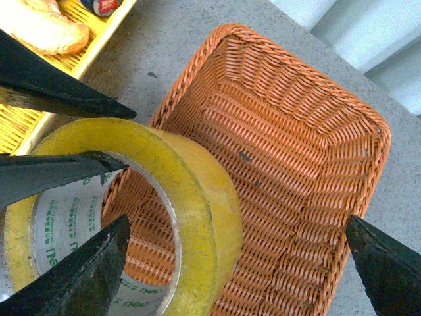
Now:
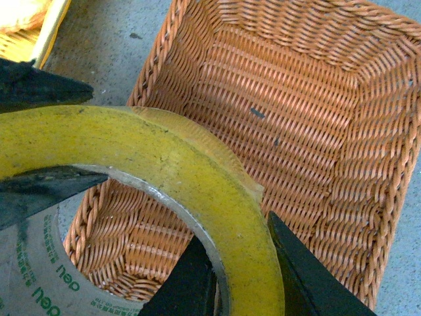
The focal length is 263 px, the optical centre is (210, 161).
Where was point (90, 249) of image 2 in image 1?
hidden
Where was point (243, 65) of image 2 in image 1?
[238, 115]
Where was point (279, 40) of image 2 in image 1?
[270, 100]
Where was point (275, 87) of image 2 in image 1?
[262, 137]
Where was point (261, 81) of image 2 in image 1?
[251, 131]
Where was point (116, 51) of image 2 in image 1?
[133, 83]
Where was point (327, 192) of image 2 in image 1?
[293, 232]
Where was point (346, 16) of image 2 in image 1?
[323, 93]
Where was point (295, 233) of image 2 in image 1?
[262, 264]
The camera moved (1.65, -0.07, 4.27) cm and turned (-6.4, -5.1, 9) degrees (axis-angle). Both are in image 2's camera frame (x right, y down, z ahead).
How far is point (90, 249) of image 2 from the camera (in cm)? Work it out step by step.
Same point in image 1: hidden, so can't triangulate
Estimated depth ~ 20.2 cm
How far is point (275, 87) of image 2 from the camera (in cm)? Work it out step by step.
Same point in image 1: (262, 137)
Lens distortion: small
Corrected for the turn = (262, 137) rotated by (6.4, 5.1, -9) degrees = (281, 96)
Parallax in y = 96 - 87 = 9 px, too small to triangulate
Estimated depth ~ 27.0 cm
